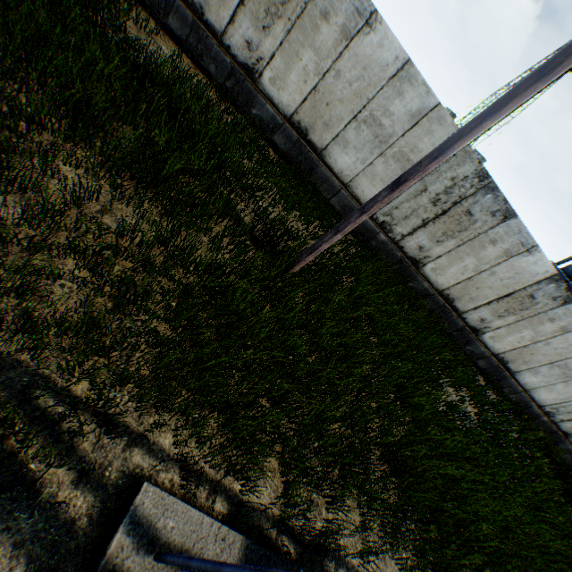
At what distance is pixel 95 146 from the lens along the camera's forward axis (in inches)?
157

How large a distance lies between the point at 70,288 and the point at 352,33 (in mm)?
7705

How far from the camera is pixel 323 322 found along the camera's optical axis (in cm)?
522

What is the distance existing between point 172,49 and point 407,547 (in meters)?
11.4

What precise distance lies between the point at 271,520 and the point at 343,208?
309 inches

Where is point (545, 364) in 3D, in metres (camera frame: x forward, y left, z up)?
(10.47, -9.50, -2.86)

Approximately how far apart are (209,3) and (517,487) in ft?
48.0

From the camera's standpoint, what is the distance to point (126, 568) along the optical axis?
2.21m

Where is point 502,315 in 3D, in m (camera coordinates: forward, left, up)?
(9.75, -7.39, -1.02)

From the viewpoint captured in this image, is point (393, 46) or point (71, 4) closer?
point (71, 4)

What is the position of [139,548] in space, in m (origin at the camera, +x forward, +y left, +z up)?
(2.31, 1.18, -2.12)

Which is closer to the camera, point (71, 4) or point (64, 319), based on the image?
point (64, 319)

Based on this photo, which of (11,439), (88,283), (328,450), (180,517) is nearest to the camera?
(11,439)

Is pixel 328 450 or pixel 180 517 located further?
pixel 328 450

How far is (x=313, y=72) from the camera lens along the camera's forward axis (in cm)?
710

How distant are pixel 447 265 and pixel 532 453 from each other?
23.0 feet

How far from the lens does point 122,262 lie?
11.8 feet

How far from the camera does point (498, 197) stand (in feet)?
25.2

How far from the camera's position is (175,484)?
284 centimetres

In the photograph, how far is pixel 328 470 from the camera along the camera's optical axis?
402cm

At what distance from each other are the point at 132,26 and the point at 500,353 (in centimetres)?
1486

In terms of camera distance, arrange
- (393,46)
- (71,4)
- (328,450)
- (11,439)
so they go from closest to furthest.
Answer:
(11,439) → (328,450) → (71,4) → (393,46)

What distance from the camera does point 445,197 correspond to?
26.3ft
